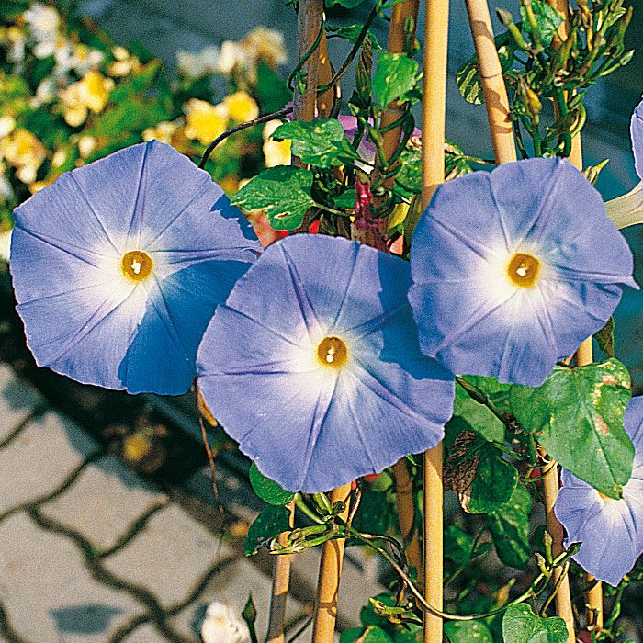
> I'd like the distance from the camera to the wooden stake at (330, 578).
Around 558 mm.
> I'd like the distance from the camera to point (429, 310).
Around 437 mm.
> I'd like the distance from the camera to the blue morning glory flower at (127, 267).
Around 492 mm.
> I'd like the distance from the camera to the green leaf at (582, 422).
Around 469 mm.
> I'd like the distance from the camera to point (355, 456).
Around 457 mm.
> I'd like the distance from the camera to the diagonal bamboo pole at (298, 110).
Around 495 mm.
